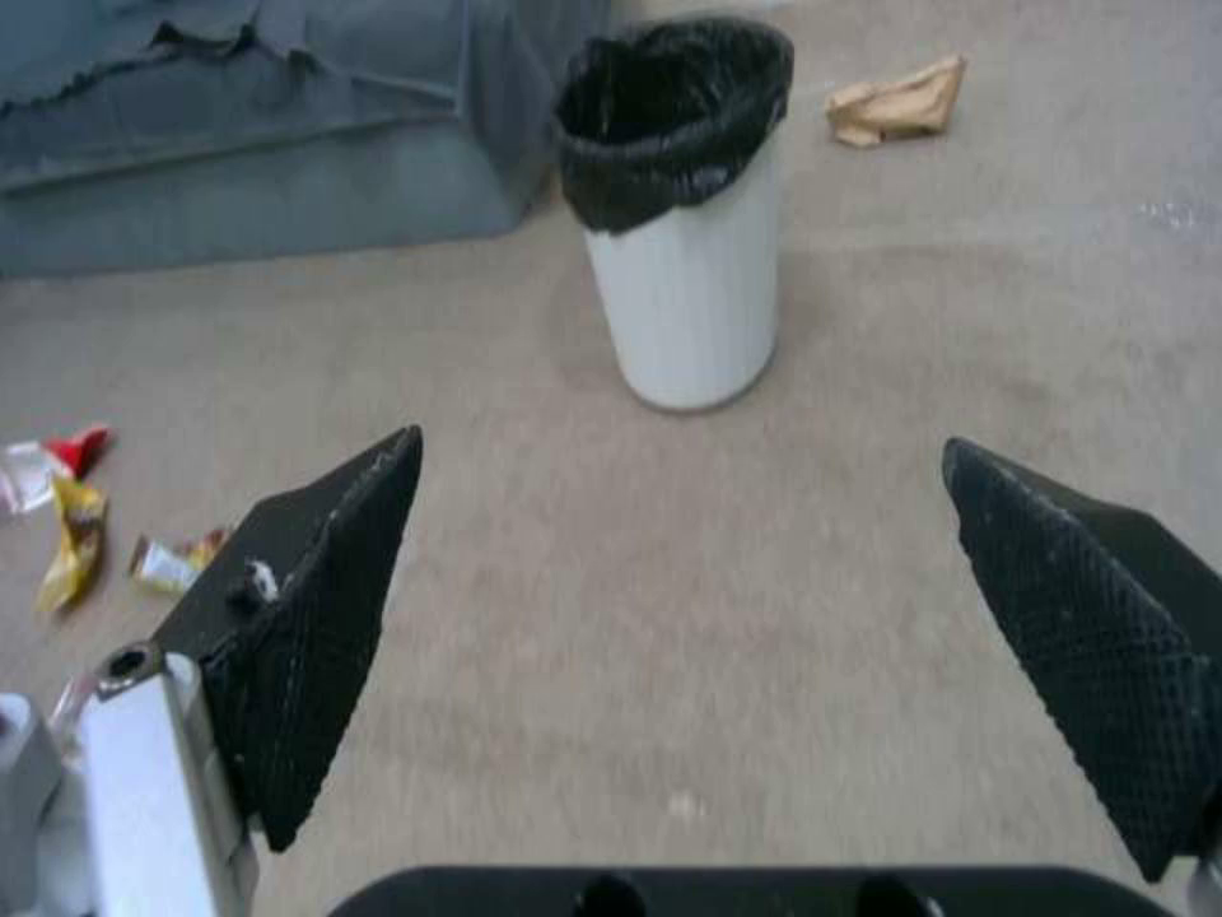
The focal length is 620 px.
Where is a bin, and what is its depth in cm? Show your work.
Position in the image: (681, 217)
Edges: (567, 204), (779, 218)
Size in the image = sqrt((779 - 567)^2 + (218 - 204)^2) = 212 px
Actual size ≈ 22.0 cm
Depth = focal length * actual size / size in the image = 620 * 22.0 / 212 = 64.3 cm
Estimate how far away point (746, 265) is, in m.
0.64
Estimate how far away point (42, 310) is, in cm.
138.2
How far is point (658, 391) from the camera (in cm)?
72.4
